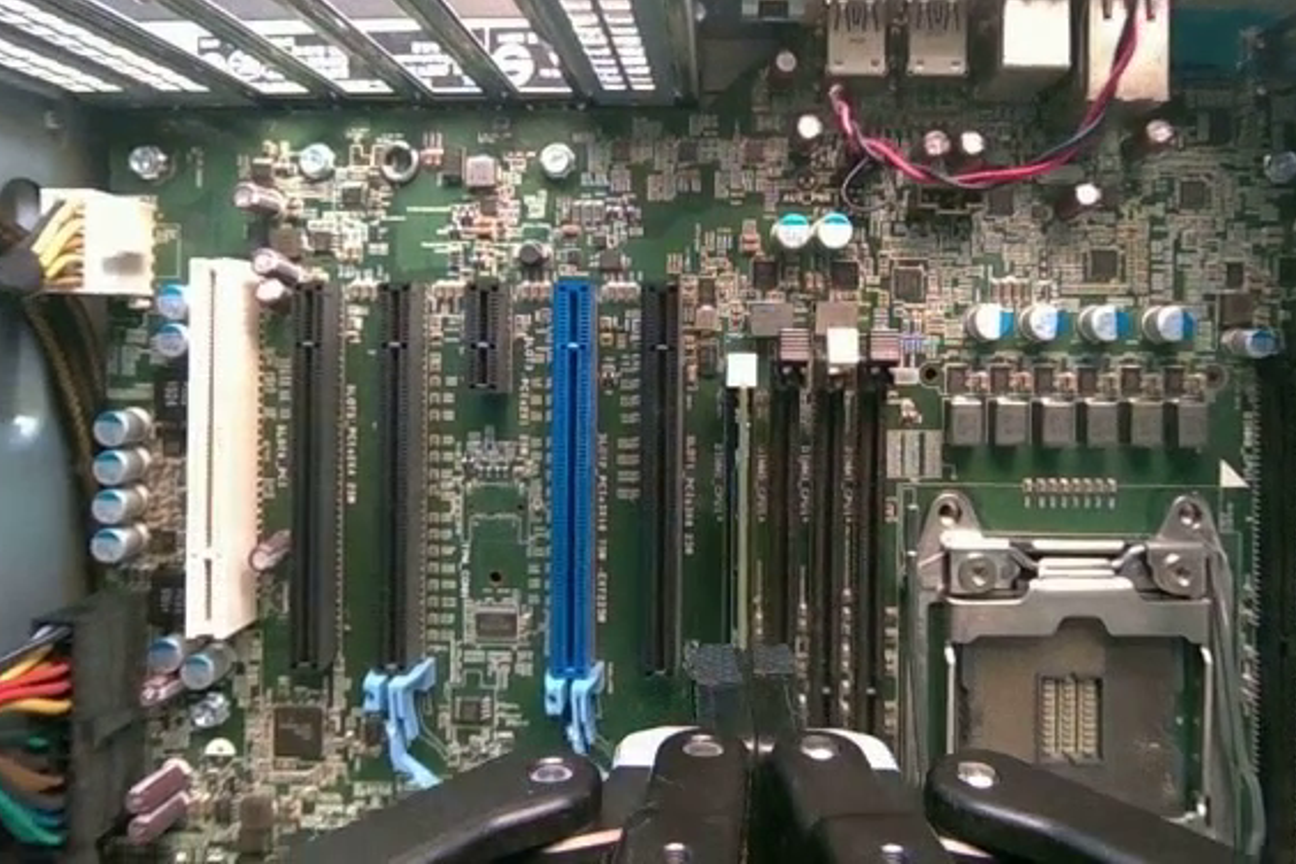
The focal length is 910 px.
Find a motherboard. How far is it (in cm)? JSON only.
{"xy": [545, 405], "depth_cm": 21.7}
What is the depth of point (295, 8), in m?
0.16
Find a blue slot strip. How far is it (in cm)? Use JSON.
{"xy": [575, 679], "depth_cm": 20.6}
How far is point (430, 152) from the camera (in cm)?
21.9
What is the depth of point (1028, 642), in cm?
21.0
